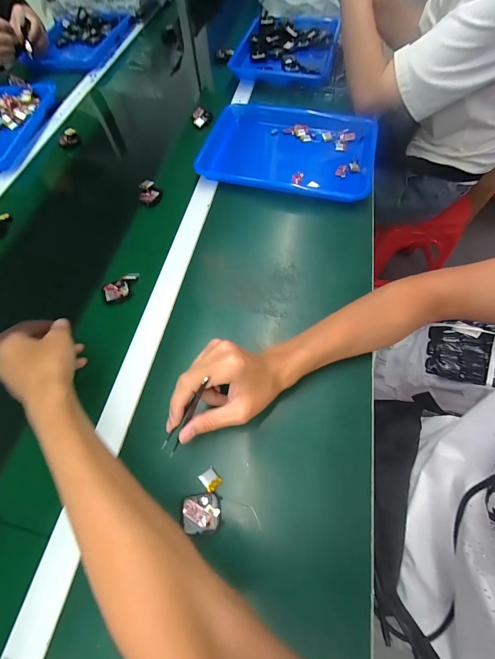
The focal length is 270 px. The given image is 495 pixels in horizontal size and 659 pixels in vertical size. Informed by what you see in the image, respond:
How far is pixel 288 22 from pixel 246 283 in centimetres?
85.7

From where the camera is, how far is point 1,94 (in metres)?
0.651

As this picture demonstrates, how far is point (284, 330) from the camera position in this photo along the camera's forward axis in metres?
0.392

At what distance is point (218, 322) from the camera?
397 mm

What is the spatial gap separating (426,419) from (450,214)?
2.405 feet

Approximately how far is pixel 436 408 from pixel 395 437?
93 millimetres

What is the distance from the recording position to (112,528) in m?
0.189

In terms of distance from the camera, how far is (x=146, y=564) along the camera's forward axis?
0.182 meters

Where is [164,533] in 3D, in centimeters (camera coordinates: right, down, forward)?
(-6.3, 15.6, 20.3)

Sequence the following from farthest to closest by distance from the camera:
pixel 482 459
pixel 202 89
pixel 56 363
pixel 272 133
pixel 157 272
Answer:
pixel 202 89 > pixel 272 133 > pixel 157 272 > pixel 482 459 > pixel 56 363

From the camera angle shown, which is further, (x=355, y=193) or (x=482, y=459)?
(x=355, y=193)

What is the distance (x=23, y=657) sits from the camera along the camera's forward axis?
0.251 meters

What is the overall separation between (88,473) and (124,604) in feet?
0.284

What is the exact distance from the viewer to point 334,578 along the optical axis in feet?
0.895

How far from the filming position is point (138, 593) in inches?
6.74

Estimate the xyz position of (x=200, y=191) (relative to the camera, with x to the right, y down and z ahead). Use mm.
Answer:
(-94, -274, 527)

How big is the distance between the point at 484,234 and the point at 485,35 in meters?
1.383

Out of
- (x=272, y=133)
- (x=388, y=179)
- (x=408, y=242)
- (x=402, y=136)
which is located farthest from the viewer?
(x=408, y=242)

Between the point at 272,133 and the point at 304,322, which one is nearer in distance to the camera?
the point at 304,322

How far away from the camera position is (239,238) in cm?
47.9

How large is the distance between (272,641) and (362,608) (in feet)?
0.485

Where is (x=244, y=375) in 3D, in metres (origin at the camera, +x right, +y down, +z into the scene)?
(-0.003, 0.046, 0.264)

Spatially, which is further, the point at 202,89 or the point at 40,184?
the point at 202,89
